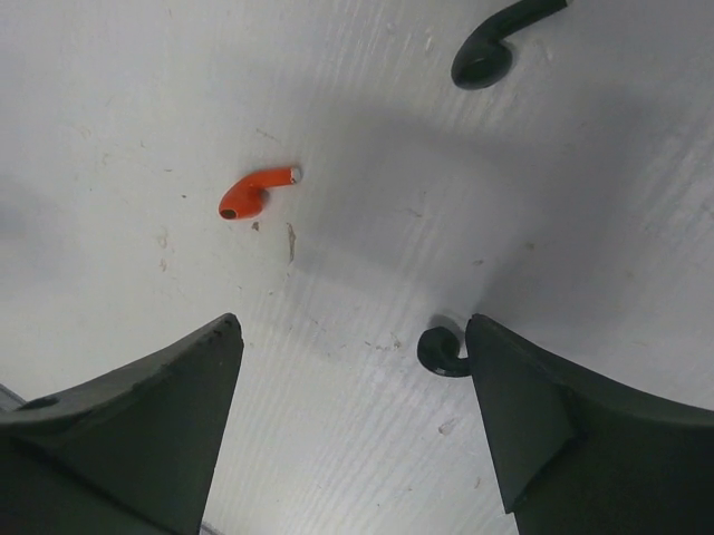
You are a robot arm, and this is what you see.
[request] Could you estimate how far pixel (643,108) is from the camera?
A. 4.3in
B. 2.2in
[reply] A
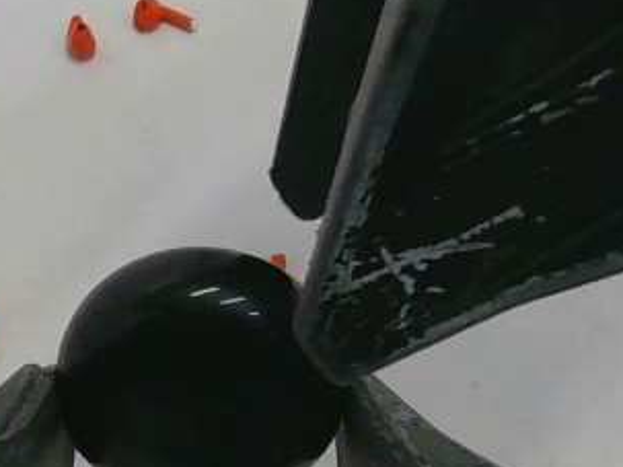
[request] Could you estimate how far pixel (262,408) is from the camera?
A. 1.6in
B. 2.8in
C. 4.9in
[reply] C
